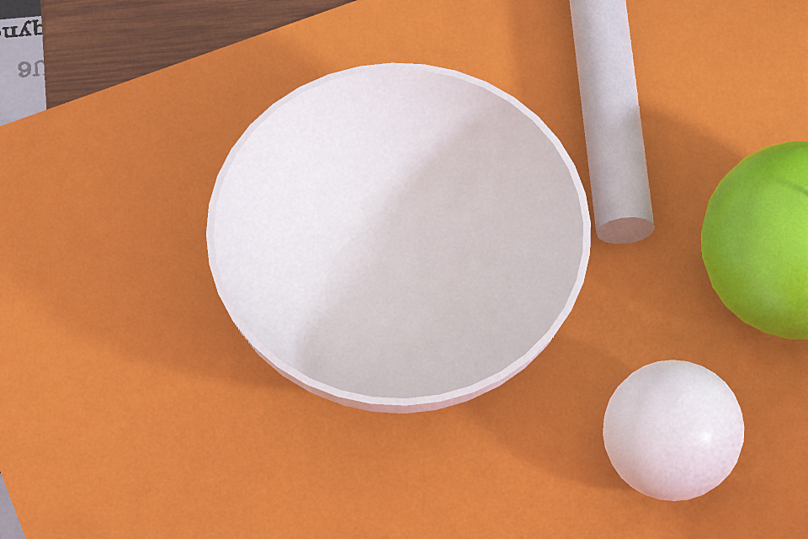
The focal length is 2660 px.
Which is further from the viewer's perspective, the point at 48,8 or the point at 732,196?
the point at 48,8

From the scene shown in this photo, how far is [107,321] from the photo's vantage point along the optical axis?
1.126 meters

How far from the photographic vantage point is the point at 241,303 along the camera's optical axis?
3.578 feet

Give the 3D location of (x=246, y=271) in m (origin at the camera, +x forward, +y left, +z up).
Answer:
(1.106, 0.066, -0.001)

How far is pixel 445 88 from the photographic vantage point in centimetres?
111.8

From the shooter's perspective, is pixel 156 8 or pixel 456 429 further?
pixel 156 8

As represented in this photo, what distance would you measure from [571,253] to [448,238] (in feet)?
0.227

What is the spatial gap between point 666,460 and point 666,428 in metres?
0.013

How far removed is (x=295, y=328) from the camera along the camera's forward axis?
1.112 m

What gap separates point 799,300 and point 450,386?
14.6cm

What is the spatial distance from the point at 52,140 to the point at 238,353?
0.434ft

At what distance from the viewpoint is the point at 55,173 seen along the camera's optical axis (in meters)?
1.157

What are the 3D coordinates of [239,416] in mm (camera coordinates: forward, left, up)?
(1107, 68, -61)

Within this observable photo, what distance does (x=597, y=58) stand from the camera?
1156 mm

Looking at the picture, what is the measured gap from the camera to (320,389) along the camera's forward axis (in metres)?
1.047

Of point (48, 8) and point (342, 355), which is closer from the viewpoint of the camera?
point (342, 355)

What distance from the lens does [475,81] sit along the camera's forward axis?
1110mm
